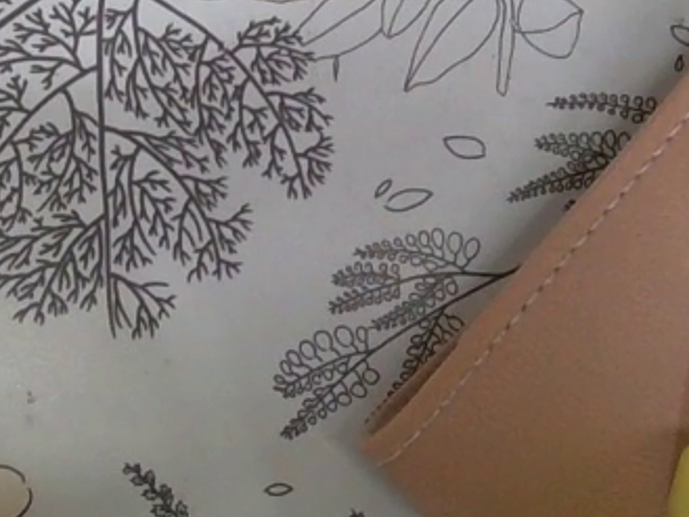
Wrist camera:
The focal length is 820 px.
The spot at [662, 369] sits 10.0 centimeters from the camera.
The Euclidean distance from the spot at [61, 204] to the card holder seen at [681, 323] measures 7.5 centimeters.
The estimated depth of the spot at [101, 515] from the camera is 9.8 centimeters.
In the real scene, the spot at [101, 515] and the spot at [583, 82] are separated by 8.3 centimeters, point to point.
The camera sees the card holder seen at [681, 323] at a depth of 10.1 centimeters.
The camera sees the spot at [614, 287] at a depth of 10.0 centimeters.
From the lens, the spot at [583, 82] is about 11.1 centimeters away.
